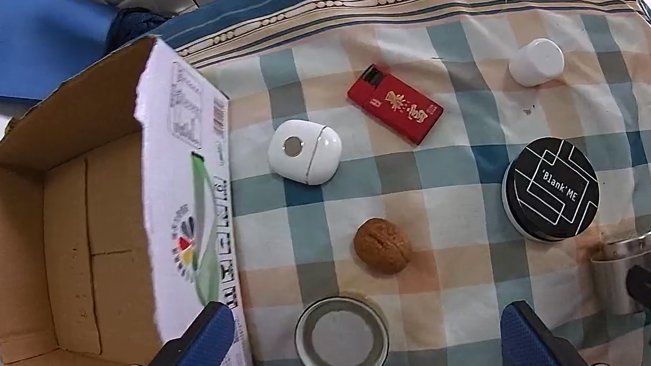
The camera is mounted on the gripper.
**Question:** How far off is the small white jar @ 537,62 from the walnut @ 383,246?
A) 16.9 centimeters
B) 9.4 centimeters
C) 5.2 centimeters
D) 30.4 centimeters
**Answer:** A

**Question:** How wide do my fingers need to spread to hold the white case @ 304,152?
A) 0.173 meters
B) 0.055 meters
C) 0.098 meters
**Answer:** B

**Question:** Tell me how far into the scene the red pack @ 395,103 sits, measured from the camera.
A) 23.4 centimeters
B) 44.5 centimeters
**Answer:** A

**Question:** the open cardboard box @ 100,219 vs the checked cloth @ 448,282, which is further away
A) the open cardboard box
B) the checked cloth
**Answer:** A

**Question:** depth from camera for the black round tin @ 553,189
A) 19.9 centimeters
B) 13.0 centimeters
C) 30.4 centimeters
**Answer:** A

